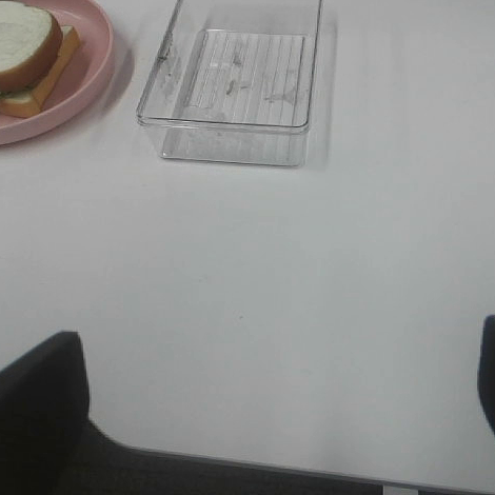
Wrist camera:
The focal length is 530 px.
find the forward offset of the pink plate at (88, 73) from the fingertips along the tool axis
Reply in plain English.
=> Roughly 416mm.
Does the end effector need a leftward or rightward shift to align with the pink plate? Reply in plain English.
=> Left, I think.
The pink plate: how far above or below the gripper axis, as the wrist camera sees it? Reply in plain English.
=> I'd say 27mm up.
